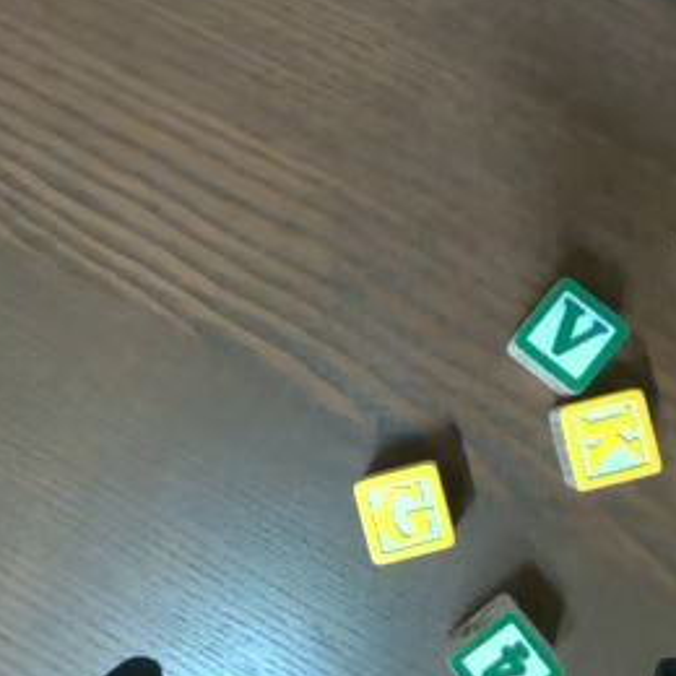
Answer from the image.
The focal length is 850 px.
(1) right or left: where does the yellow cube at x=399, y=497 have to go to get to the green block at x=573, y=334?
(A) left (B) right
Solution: B
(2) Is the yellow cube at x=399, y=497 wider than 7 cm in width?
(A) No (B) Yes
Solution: A
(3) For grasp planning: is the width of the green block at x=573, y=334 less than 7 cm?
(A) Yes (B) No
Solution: A
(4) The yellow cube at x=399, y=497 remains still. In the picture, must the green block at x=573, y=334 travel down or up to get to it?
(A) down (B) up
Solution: A
